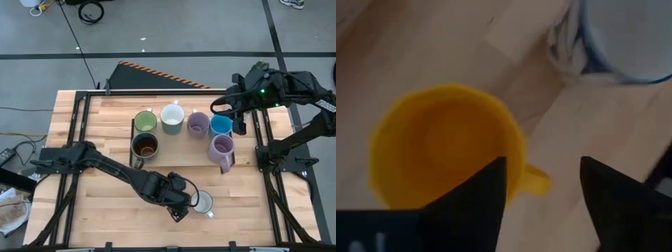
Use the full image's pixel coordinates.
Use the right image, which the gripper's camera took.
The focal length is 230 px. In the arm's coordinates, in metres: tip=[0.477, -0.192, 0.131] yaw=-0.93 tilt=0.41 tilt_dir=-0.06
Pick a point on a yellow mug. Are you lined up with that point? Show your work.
Yellow mug: at (444, 143)
Where the gripper would land: (528, 157)
Offset right in the picture ≈ -0.055 m
Offset up in the picture ≈ 0.003 m
Picture right, in the arm's axes = (cos(yaw), sin(yaw)) = (cos(-0.93), sin(-0.93)) = (0.598, -0.802)
Picture up, in the arm's axes = (-sin(yaw), cos(yaw)) = (0.802, 0.598)
Move = offset right · picture right + offset up · picture up = -0.055 · (0.598, -0.802) + 0.003 · (0.802, 0.598) = (-0.030, 0.046) m
New position = tip + move = (0.477, -0.192) + (-0.030, 0.046) = (0.447, -0.146) m
Distance to move = √((-0.030)² + 0.046²) = 0.055 m
Lined up (within 0.02 m)? 0.055 ≥ 0.02, so no
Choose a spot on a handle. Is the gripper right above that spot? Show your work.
Handle: at (535, 180)
Where the gripper would land: (528, 157)
Offset right in the picture ≈ 0.009 m
Offset up in the picture ≈ -0.018 m
Picture right, in the arm's axes = (cos(yaw), sin(yaw)) = (cos(-0.93), sin(-0.93)) = (0.598, -0.802)
Picture up, in the arm's axes = (-sin(yaw), cos(yaw)) = (0.802, 0.598)
Move = offset right · picture right + offset up · picture up = 0.009 · (0.598, -0.802) + (-0.018) · (0.802, 0.598) = (-0.009, -0.018) m
New position = tip + move = (0.477, -0.192) + (-0.009, -0.018) = (0.468, -0.210) m
Distance to move = √((-0.009)² + (-0.018)²) = 0.02012 m
Lined up (within 0.02 m)? 0.02012 ≥ 0.02, so no
